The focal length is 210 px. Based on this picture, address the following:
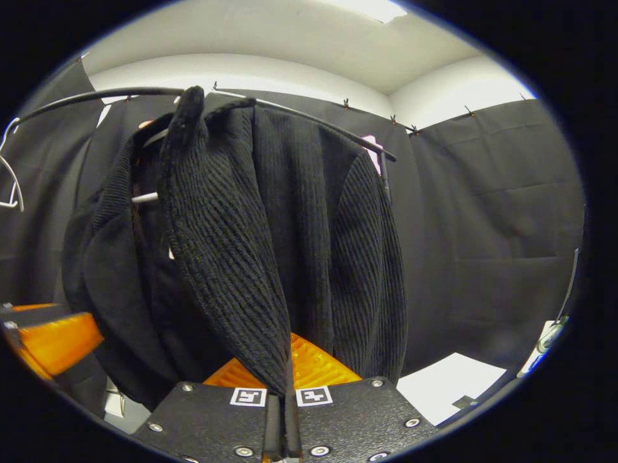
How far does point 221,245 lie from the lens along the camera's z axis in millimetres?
95

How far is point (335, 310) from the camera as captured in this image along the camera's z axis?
128 mm

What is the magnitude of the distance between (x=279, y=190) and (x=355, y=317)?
0.366 ft

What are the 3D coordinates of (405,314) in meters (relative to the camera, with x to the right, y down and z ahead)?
(0.074, 0.067, 0.129)

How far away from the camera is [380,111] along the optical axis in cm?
175.4

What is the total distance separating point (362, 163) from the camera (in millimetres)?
144

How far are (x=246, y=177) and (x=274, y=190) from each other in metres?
0.025

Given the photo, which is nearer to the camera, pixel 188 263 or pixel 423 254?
pixel 188 263

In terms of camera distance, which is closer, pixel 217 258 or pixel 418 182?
pixel 217 258

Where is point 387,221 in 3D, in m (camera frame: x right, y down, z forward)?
(0.058, -0.008, 0.142)

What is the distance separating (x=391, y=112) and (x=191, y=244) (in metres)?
2.502

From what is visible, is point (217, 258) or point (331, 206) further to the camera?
point (331, 206)

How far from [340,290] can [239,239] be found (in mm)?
76

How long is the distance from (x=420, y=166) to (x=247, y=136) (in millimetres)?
1389

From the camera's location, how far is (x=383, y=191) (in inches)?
5.73

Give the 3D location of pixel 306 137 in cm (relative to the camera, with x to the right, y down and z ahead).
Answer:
(0.1, -8.5, 14.9)

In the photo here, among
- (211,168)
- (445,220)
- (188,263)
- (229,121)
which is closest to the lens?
(188,263)

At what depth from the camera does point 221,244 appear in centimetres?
9.5

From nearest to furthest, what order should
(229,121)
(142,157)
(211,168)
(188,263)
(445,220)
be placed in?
1. (188,263)
2. (211,168)
3. (229,121)
4. (142,157)
5. (445,220)

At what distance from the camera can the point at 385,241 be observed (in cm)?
14.0

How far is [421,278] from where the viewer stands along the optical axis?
42.63 inches

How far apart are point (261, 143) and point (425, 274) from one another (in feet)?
4.056

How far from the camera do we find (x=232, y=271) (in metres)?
0.091
